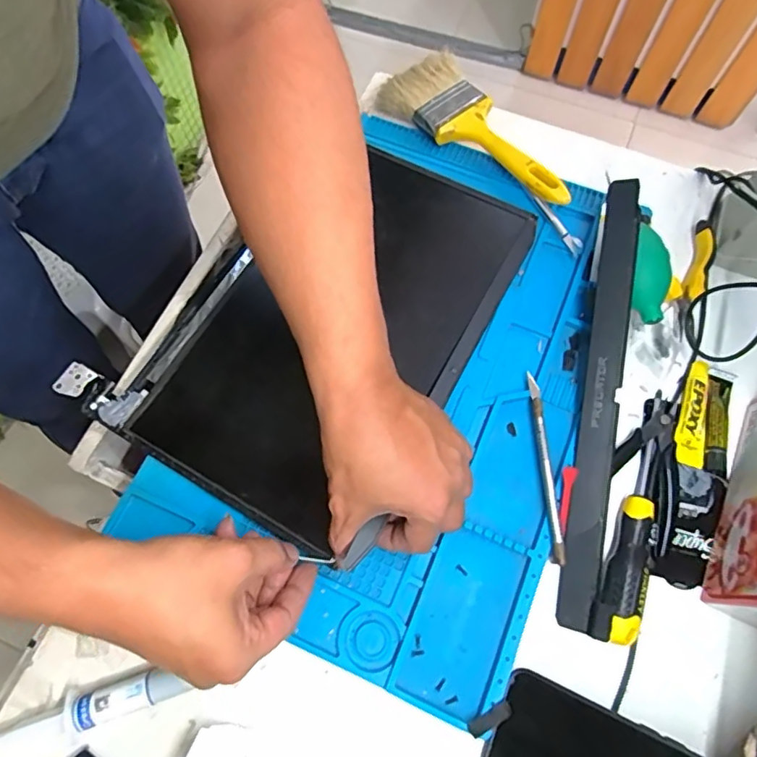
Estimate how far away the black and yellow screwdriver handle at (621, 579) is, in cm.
38.4
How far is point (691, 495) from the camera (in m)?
0.41
